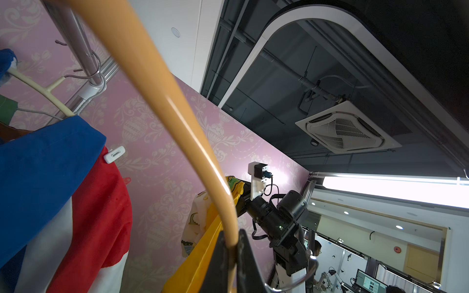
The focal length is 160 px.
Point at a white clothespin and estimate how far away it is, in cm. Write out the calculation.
Position in the image: (114, 154)
Endpoints: (105, 160), (123, 147)
Size in pixels = √((123 − 105)² + (160 − 147)²) = 22 px
Actual size ≈ 3.5 cm
Depth = focal length × actual size / size in pixels = 160 × 3.5 / 22 = 25.5 cm
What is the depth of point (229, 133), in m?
0.77
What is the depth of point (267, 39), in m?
1.60
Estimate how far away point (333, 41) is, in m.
1.68
